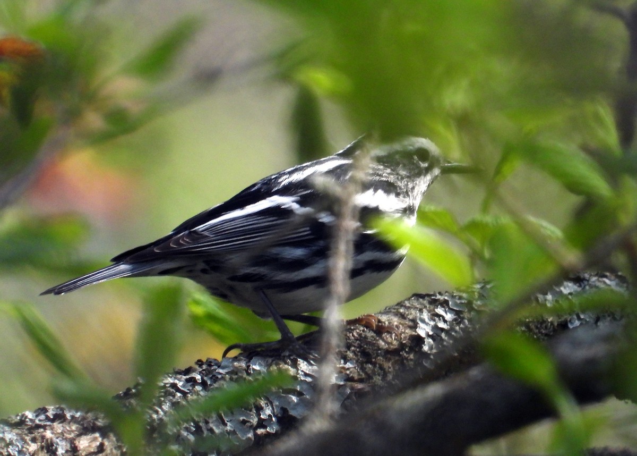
### Find the depth of the green leaf near (158, 337). Round it.
10in

### Estimate depth: the point at (87, 69). Round it.
11in

### Measure how far the point at (113, 33) and the thin twig near (338, 284) are from each other. Round it.
4in

### Does the point at (113, 33) lie farther from the camera than the point at (361, 33)?
yes

### Checking: how far is the point at (525, 25) from my camera right now? Round it.
9in

### Where along the depth axis is the thin twig near (338, 284), counting from the camera? Round it.
10in

